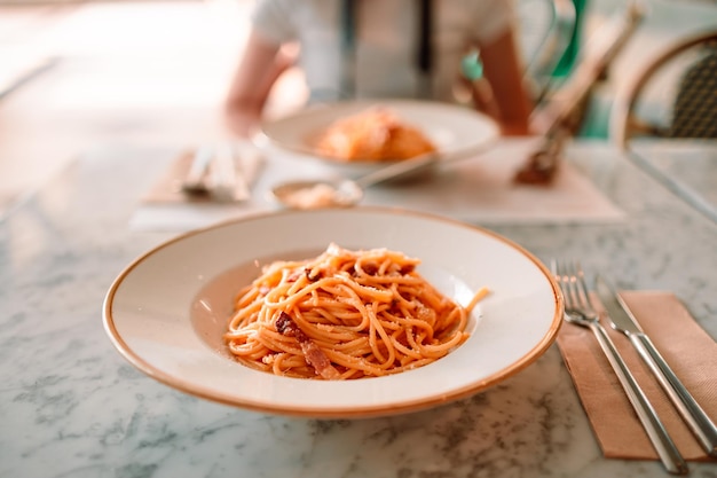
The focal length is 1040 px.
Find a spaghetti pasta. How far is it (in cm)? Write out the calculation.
Position in the image: (344, 318)
Opposite edges: (229, 322), (474, 304)
Apparent size = √((474 − 229)² + (322 − 304)²) = 246 px
Physical size ≈ 14.6 cm
Distance = focal length × physical size ÷ apparent size = 1040 × 14.6 ÷ 246 = 61.7 cm
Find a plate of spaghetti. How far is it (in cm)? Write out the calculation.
Position in the image: (333, 311)
Opposite edges: (103, 314), (560, 307)
Apparent size = √((560 − 103)² + (314 − 307)²) = 457 px
Physical size ≈ 27.2 cm
Distance = focal length × physical size ÷ apparent size = 1040 × 27.2 ÷ 457 = 61.9 cm
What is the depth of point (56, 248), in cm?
77.1
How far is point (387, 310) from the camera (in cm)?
63.2
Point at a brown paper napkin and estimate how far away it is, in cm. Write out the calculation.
Position in the image: (609, 391)
Opposite edges: (612, 457), (674, 295)
Apparent size = √((674 − 612)² + (457 − 295)²) = 173 px
Physical size ≈ 10.2 cm
Distance = focal length × physical size ÷ apparent size = 1040 × 10.2 ÷ 173 = 61.3 cm
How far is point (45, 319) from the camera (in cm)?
67.3
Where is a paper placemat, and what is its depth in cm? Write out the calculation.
Position in the image: (426, 192)
Opposite edges: (144, 198), (615, 205)
Apparent size = √((615 − 144)² + (205 − 198)²) = 471 px
Physical size ≈ 39.5 cm
Distance = focal length × physical size ÷ apparent size = 1040 × 39.5 ÷ 471 = 87.2 cm
